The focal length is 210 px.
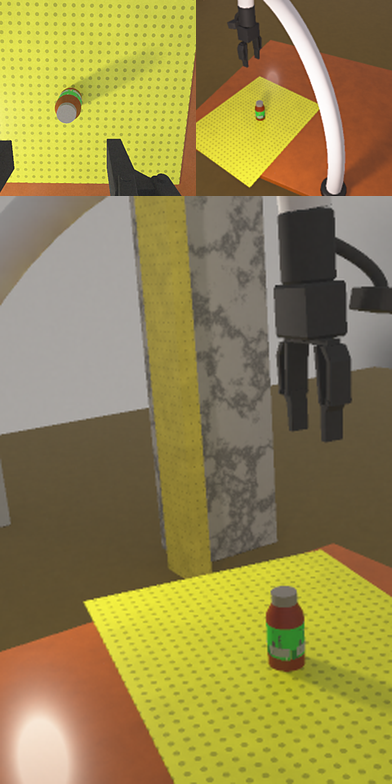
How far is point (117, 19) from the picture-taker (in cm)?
37.2

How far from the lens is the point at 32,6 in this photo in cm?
35.7

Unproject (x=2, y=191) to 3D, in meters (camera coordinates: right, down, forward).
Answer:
(-0.208, 0.202, 0.453)

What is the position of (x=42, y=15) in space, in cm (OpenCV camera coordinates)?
(-10.0, -14.9, 36.2)

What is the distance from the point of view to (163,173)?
45.8cm

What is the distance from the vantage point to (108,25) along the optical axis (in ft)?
1.225

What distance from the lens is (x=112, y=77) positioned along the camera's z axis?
0.399 m

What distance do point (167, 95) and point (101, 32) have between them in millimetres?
179

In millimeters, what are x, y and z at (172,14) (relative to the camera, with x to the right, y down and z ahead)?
(135, -153, 375)

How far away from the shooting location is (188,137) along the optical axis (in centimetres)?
44.3

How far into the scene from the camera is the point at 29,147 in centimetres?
42.7

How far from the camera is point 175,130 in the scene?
0.434 metres

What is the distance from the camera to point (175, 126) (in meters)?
0.432

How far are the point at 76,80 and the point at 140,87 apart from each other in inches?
4.94
